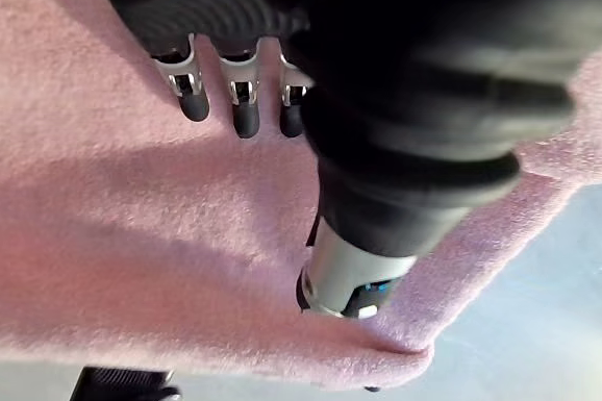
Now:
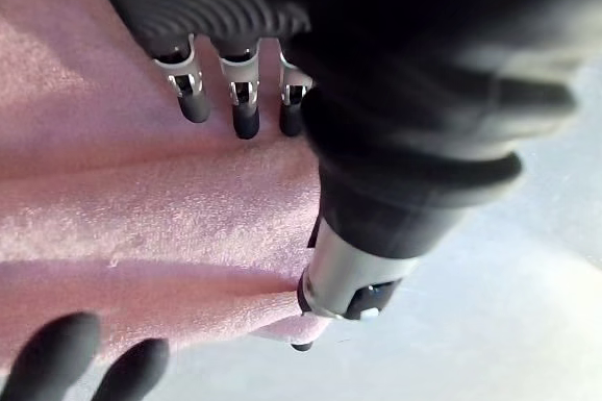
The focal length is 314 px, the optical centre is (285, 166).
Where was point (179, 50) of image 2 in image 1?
on the gripper
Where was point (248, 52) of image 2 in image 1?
on the gripper
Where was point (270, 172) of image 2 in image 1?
hidden
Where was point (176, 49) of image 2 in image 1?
on the gripper
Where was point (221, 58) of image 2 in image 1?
on the gripper
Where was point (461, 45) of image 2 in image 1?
on the gripper
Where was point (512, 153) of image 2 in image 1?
on the gripper
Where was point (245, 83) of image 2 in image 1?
on the gripper
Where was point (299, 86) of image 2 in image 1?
on the gripper
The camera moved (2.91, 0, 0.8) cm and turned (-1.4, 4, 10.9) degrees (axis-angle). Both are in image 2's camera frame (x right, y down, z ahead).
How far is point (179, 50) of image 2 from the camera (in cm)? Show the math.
Match in image 1: it moves with the camera, so can't triangulate
Estimated depth ≈ 11.5 cm
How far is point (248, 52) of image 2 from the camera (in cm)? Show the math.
Match in image 1: it moves with the camera, so can't triangulate
Estimated depth ≈ 13.1 cm
